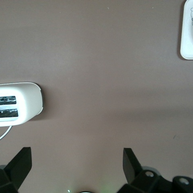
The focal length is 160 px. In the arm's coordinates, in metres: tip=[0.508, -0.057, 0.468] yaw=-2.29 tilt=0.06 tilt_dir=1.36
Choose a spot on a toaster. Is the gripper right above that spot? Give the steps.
Toaster: at (1, 105)
Going straight down, the gripper lands at: (90, 99)
Error right in the image ~ -0.290 m
Error up in the image ~ 0.001 m
Image right, in the arm's axes = (cos(yaw), sin(yaw)) = (cos(-2.29), sin(-2.29)) = (-0.659, -0.752)
Image up, in the arm's axes = (-sin(yaw), cos(yaw)) = (0.752, -0.659)
Move = error right * image right + error up * image up = -0.290 * (-0.659, -0.752) + 0.001 * (0.752, -0.659) = (0.192, 0.217) m
Target = tip + move = (0.508, -0.057) + (0.192, 0.217) = (0.700, 0.160) m
Distance to move = sqrt(0.192**2 + 0.217**2) = 0.290 m
Lined up (within 0.02 m)? 0.290 >= 0.02, so no
